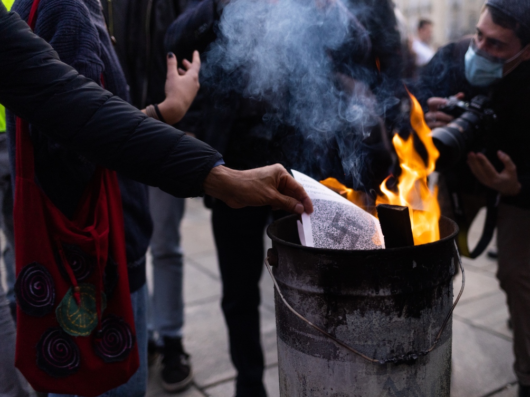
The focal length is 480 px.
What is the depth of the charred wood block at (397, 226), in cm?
165.6
